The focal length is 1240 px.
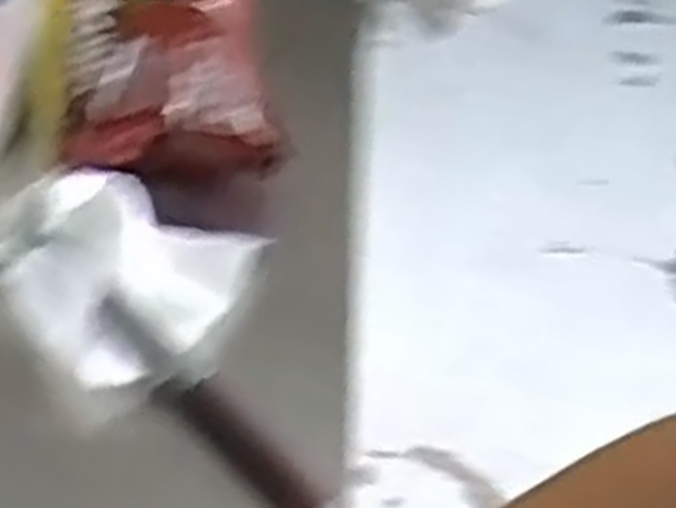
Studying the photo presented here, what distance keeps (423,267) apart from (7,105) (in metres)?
1.048

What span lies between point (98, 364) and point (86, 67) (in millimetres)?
173

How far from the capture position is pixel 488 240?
5.639 ft

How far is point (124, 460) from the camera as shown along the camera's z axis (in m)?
0.627

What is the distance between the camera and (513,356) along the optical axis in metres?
1.627

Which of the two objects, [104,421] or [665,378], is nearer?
[104,421]

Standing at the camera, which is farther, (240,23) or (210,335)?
(240,23)

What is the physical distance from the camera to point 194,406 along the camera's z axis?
2.019 feet

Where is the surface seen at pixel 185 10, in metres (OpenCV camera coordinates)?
(-0.088, -0.141, 0.707)

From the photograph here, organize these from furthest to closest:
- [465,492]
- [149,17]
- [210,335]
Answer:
[465,492] > [149,17] > [210,335]

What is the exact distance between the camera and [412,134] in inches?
67.17

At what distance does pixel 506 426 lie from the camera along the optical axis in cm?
156.5

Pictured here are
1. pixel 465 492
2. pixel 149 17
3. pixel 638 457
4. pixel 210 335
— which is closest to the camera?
pixel 638 457

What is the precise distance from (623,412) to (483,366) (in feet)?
0.602

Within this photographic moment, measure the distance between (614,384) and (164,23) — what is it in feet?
3.530

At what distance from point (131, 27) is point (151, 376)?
20.1 centimetres

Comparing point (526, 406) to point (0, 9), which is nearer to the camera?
point (0, 9)

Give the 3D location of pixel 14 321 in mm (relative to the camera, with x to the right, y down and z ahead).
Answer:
(-165, 35, 621)

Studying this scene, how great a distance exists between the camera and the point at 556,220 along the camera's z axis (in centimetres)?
177.0

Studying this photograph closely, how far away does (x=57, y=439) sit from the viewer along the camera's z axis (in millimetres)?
641

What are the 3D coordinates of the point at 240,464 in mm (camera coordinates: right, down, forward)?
(-49, 103, 619)

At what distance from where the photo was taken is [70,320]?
62.3cm
